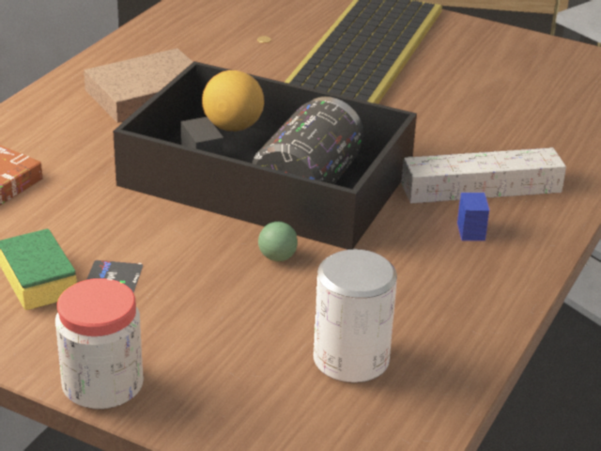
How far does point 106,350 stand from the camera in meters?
1.115

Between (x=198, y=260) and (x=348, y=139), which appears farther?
(x=348, y=139)

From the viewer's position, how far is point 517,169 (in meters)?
1.467

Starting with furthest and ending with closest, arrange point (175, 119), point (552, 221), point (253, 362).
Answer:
point (175, 119) → point (552, 221) → point (253, 362)

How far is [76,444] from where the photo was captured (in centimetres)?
241.4

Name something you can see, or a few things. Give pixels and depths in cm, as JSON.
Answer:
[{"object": "can", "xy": [354, 315], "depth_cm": 114.9}, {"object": "keyboard", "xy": [366, 48], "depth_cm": 176.7}]

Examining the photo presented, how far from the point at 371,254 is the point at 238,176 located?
0.852ft

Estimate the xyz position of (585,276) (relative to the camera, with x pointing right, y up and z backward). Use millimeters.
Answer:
(661, -119, -2898)

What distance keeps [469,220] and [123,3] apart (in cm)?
292.2

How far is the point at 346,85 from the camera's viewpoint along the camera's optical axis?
1673 millimetres

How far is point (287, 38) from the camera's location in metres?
1.824

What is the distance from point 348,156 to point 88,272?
333mm

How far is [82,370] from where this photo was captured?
1.127 m

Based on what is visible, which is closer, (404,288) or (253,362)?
(253,362)

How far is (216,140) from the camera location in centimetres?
147.6

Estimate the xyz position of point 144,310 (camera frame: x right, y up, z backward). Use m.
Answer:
(-0.160, -0.087, -1.282)

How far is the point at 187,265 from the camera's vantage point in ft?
4.429

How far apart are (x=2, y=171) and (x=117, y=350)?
0.416m
